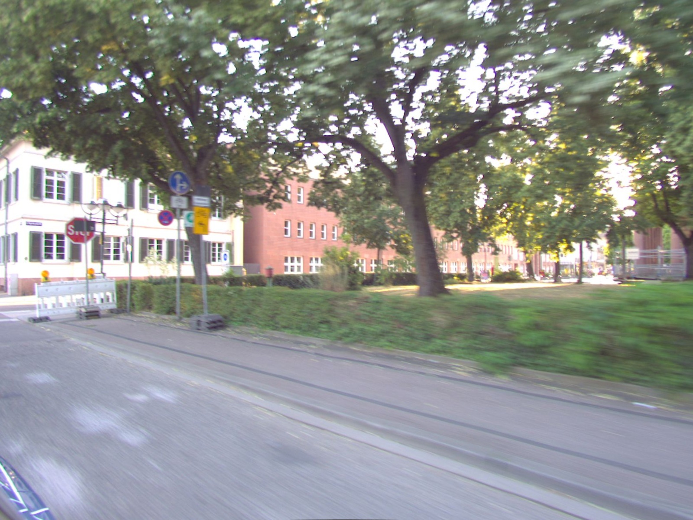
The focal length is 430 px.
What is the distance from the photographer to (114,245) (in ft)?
87.8

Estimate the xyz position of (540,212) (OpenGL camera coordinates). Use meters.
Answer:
(13.38, 3.14, -29.79)

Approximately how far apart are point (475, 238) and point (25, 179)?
29427 mm

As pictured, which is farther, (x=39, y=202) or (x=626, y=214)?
(x=626, y=214)

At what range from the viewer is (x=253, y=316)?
32.9ft

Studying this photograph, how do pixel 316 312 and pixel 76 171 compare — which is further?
pixel 76 171

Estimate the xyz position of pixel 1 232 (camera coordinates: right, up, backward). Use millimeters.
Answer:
(-21423, 1653, -26842)

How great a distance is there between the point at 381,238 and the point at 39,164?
19353mm

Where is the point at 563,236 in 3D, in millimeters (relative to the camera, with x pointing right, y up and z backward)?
(15136, 1597, -30060)

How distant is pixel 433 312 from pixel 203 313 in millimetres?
6685

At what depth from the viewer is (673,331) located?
4.58 metres

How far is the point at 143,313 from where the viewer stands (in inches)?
519

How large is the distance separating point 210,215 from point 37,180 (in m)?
19.7

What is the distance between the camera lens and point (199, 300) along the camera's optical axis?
36.6 ft

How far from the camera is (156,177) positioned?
1287 centimetres

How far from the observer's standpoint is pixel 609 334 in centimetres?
483

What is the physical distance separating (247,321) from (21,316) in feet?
34.3

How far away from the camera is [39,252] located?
23.8m

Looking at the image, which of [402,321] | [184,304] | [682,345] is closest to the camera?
[682,345]

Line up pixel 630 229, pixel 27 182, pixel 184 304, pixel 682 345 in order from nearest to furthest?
pixel 682 345
pixel 184 304
pixel 27 182
pixel 630 229

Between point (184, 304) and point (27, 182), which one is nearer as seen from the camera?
point (184, 304)

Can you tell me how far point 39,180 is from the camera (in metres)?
23.7

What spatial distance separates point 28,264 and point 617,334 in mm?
27475
